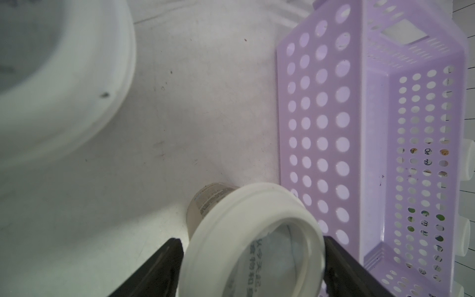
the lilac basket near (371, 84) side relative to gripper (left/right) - Right.
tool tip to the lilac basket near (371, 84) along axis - 19.6 cm.
